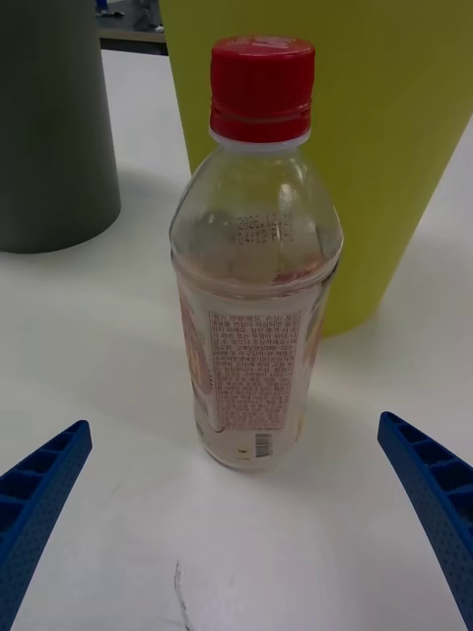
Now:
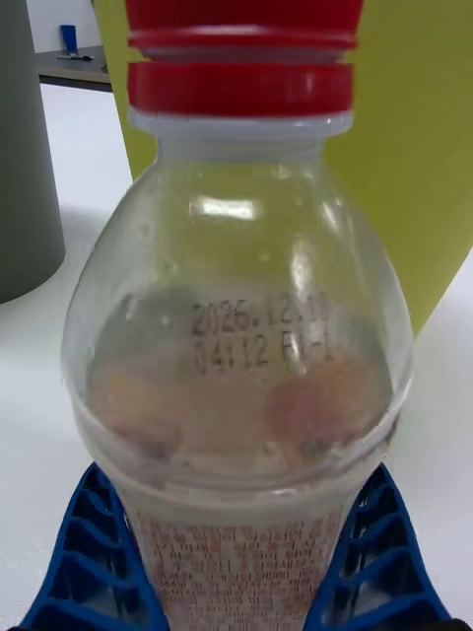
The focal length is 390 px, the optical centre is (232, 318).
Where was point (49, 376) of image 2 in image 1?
[119, 297]
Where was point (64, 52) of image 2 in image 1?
[95, 9]
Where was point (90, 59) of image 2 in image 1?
[121, 15]
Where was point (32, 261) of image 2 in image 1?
[98, 212]
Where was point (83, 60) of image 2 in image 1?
[115, 17]
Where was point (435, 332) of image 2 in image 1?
[427, 267]
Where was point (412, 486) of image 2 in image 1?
[390, 373]
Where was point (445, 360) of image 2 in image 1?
[433, 288]
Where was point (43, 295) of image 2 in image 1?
[107, 239]
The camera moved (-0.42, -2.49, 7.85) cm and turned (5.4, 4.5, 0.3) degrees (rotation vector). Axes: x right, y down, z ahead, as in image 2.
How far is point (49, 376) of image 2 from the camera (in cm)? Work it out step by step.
Same point in image 1: (119, 297)
Lens distortion: small
Corrected for the turn = (119, 297) rotated by (-5.4, -4.5, -0.3) degrees = (85, 334)
Shift in y = 334 - 376 = -42 px
Pixels from centre = 334 - 318 = 16 px
Depth = (focal length * move down - pixels from centre * move ahead) / shift = (390 * (-2.49) - 16 * 7.85) / (-42) = (-971.1 - 125.6) / (-42) = -1096.7 / (-42) = 26.1 cm
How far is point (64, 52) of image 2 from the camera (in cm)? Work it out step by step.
Same point in image 1: (95, 9)
Lens distortion: too large to triangulate
Estimated depth: about 193.2 cm
